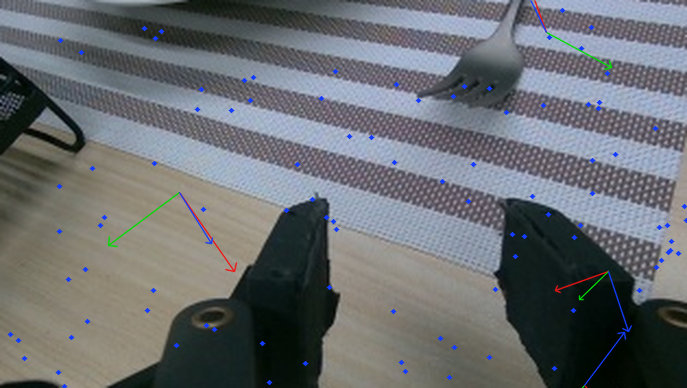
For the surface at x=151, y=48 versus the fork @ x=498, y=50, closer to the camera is the fork @ x=498, y=50.
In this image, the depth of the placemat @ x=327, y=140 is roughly 17.6cm.
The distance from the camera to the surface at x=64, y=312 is 16.4cm.
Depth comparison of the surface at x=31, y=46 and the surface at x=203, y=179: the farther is the surface at x=31, y=46.
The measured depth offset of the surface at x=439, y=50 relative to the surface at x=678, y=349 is 13.0cm.
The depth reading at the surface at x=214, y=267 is 15.9cm.
